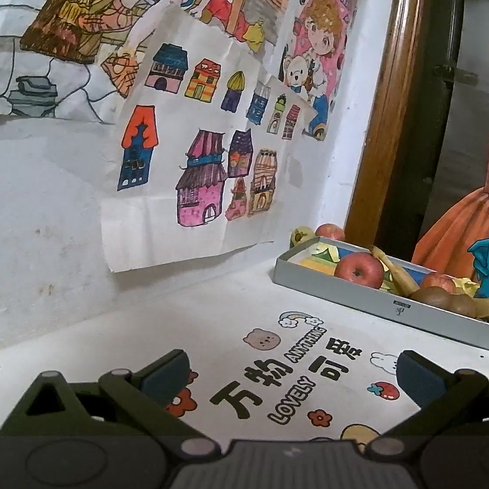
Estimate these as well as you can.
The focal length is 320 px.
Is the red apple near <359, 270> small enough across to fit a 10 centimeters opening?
yep
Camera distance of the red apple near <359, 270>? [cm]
43.5 centimeters
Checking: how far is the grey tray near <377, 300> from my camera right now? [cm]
42.2 centimeters
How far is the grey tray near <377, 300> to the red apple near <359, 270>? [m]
0.049 meters
